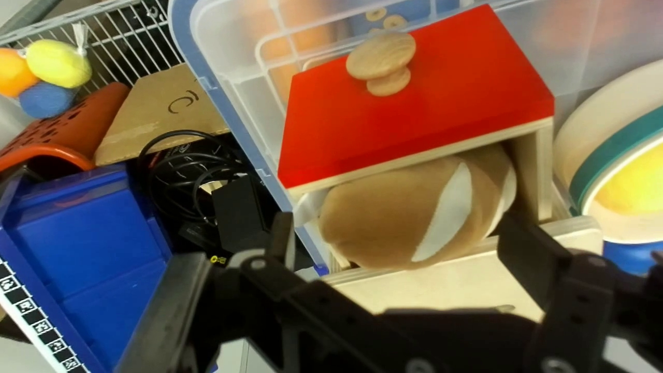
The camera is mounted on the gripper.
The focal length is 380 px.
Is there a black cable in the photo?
Yes, on the left side.
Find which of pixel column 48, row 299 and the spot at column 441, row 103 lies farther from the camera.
pixel column 48, row 299
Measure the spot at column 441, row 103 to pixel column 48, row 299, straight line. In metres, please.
0.454 meters
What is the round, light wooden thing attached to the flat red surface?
It is a wooden knob.
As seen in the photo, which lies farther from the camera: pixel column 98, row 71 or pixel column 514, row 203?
pixel column 98, row 71
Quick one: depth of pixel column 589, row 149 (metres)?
0.233 meters
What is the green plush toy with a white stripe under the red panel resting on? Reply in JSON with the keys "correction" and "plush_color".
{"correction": "The plush item with a white stripe under the red panel is brown, not green.", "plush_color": "brown"}
